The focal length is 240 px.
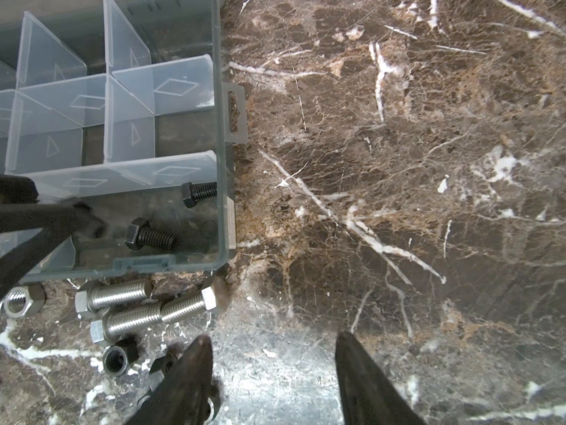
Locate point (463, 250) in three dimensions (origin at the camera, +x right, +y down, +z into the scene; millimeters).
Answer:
(135, 27, 184)

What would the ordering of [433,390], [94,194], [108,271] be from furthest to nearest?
[94,194] > [433,390] > [108,271]

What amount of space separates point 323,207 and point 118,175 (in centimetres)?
15.4

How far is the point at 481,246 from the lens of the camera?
18.3 centimetres

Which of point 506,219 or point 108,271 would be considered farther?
point 506,219

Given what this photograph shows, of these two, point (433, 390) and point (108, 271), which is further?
point (433, 390)

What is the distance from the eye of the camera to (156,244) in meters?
0.183

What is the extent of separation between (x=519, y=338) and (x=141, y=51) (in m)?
0.364

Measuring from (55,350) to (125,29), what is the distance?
0.253 m

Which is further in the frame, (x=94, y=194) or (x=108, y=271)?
(x=94, y=194)

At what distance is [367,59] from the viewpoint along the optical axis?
212mm

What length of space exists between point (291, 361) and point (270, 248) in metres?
0.081

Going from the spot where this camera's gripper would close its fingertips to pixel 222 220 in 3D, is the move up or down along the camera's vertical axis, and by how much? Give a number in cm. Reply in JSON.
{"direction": "up", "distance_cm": 4.5}

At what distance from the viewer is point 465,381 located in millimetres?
172

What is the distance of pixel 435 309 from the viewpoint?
18.0 cm

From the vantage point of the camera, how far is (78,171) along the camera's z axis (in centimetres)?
15.4

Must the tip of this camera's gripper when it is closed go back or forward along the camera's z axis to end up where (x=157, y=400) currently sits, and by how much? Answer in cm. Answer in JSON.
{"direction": "back", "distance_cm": 3.3}

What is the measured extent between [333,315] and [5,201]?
22.3 cm

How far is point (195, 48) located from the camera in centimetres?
22.3

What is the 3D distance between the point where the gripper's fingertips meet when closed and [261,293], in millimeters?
96

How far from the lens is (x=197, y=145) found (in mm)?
211

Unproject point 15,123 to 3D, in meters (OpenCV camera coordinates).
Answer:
(-0.190, -0.060, 0.162)

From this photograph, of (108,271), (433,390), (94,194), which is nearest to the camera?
(108,271)

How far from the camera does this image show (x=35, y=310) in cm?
19.6

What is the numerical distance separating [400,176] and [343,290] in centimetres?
9.7

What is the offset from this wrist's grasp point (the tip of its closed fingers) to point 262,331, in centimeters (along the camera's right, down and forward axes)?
(-1.2, 3.7, 9.1)

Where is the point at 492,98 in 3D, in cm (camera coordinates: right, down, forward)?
(17.1, -8.7, 19.9)
